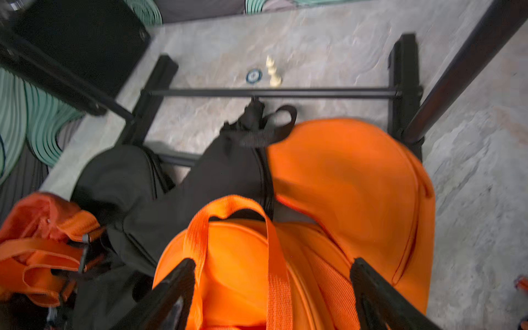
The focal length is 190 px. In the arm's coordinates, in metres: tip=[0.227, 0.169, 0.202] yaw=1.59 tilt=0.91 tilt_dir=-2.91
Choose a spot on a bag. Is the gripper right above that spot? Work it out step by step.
Bag: pixel (272, 272)
Where the gripper would land: (298, 259)
Gap right in the picture ≈ -0.020 m
Gap up in the picture ≈ -0.009 m
Picture right, in the arm's axes = (cos(yaw), sin(yaw)) = (cos(1.59), sin(1.59)) = (-0.019, 1.000)
Picture up, in the arm's axes = (-sin(yaw), cos(yaw)) = (-1.000, -0.019)
Move = gap right × picture right + gap up × picture up = -0.020 × (-0.019, 1.000) + (-0.009) × (-1.000, -0.019) = (0.009, -0.020) m
New position = tip + move = (0.227, 0.169) + (0.009, -0.020) = (0.236, 0.149) m
Distance to move = √(0.009² + (-0.020)²) = 0.022 m
Lined up (within 0.02 m)? 0.022 ≥ 0.02, so no
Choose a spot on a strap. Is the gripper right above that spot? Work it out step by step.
Strap: pixel (224, 206)
Where the gripper would land: (298, 259)
Gap right in the picture ≈ -0.082 m
Gap up in the picture ≈ 0.053 m
Picture right, in the arm's axes = (cos(yaw), sin(yaw)) = (cos(1.59), sin(1.59)) = (-0.019, 1.000)
Picture up, in the arm's axes = (-sin(yaw), cos(yaw)) = (-1.000, -0.019)
Move = gap right × picture right + gap up × picture up = -0.082 × (-0.019, 1.000) + 0.053 × (-1.000, -0.019) = (-0.051, -0.083) m
New position = tip + move = (0.227, 0.169) + (-0.051, -0.083) = (0.176, 0.086) m
Distance to move = √((-0.051)² + (-0.083)²) = 0.097 m
Lined up (within 0.02 m)? 0.097 ≥ 0.02, so no
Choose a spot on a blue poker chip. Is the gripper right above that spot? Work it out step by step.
Blue poker chip: pixel (253, 76)
Where the gripper would land: (298, 259)
Gap right in the picture ≈ -0.094 m
Gap up in the picture ≈ 0.362 m
Picture right, in the arm's axes = (cos(yaw), sin(yaw)) = (cos(1.59), sin(1.59)) = (-0.019, 1.000)
Picture up, in the arm's axes = (-sin(yaw), cos(yaw)) = (-1.000, -0.019)
Move = gap right × picture right + gap up × picture up = -0.094 × (-0.019, 1.000) + 0.362 × (-1.000, -0.019) = (-0.360, -0.101) m
New position = tip + move = (0.227, 0.169) + (-0.360, -0.101) = (-0.133, 0.068) m
Distance to move = √((-0.360)² + (-0.101)²) = 0.374 m
Lined up (within 0.02 m)? 0.374 ≥ 0.02, so no
